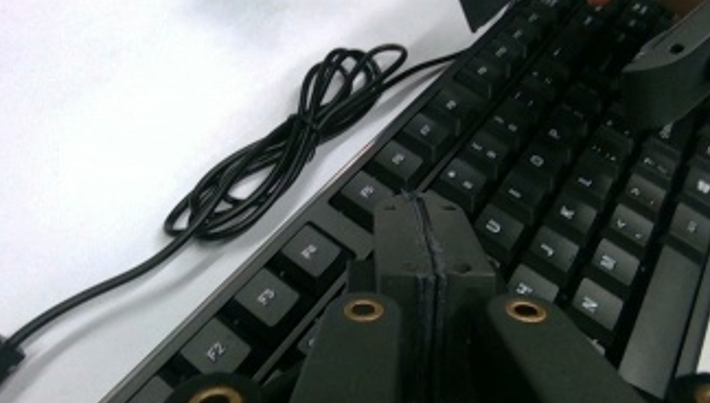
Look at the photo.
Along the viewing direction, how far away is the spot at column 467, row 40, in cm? 24.7 cm
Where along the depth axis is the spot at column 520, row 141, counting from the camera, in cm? 18.4 cm
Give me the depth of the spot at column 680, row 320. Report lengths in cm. 14.7 cm
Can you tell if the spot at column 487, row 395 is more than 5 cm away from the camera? Yes
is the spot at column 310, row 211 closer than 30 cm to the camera Yes
